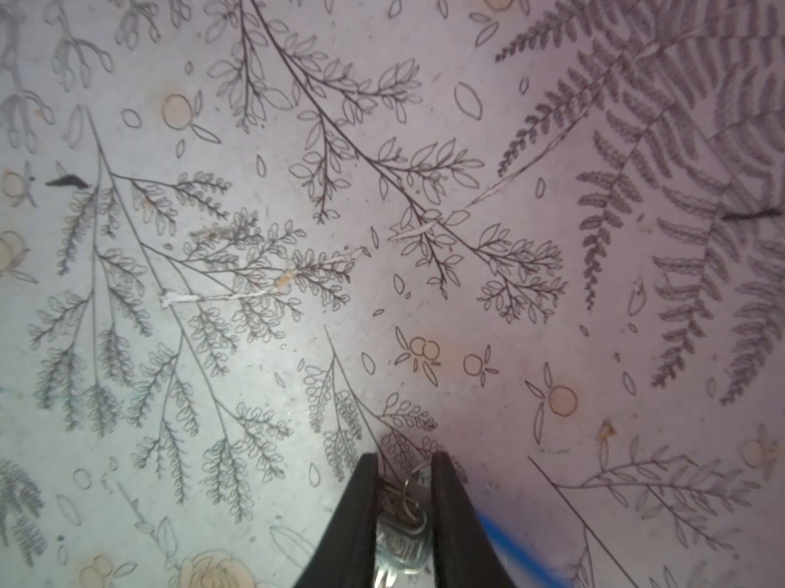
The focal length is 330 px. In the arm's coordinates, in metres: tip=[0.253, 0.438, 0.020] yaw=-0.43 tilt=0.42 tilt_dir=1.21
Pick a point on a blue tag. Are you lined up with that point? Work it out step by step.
Blue tag: at (401, 539)
Spot straight below the gripper: (402, 465)
Offset right in the image ≈ 0.000 m
Offset up in the image ≈ -0.021 m
Image right, in the arm's axes = (cos(yaw), sin(yaw)) = (cos(-0.43), sin(-0.43)) = (0.909, -0.417)
Image up, in the arm's axes = (-sin(yaw), cos(yaw)) = (0.417, 0.909)
Move = offset right × image right + offset up × image up = 0.000 × (0.909, -0.417) + (-0.021) × (0.417, 0.909) = (-0.009, -0.019) m
Target = tip + move = (0.253, 0.438) + (-0.009, -0.019) = (0.244, 0.419) m
Distance to move = √((-0.009)² + (-0.019)²) = 0.021 m
Lined up (within 0.02 m)? 0.021 ≥ 0.02, so no
